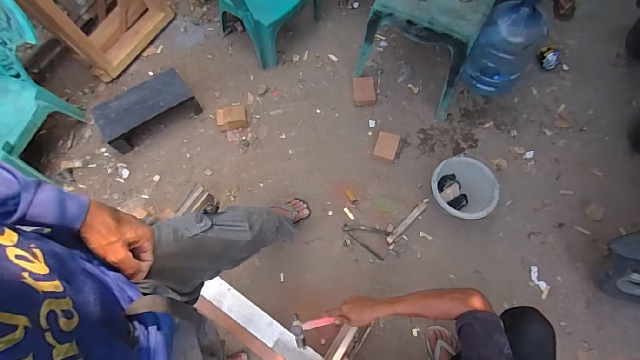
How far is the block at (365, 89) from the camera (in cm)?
157.8
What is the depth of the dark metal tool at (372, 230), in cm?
136.9
